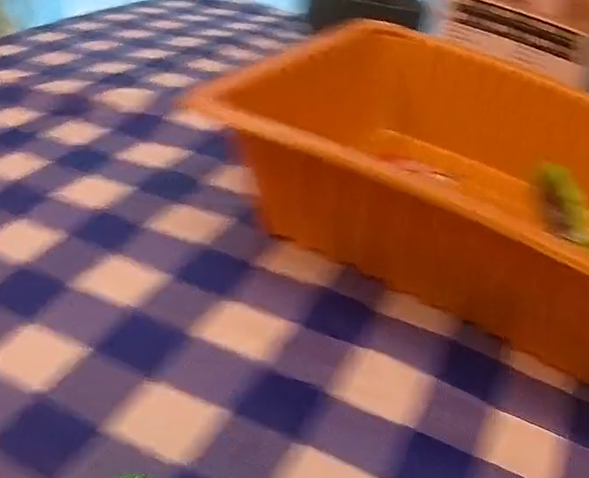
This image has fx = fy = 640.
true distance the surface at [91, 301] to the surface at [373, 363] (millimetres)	109
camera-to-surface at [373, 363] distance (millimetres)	236
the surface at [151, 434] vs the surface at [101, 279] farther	surface at [101, 279]
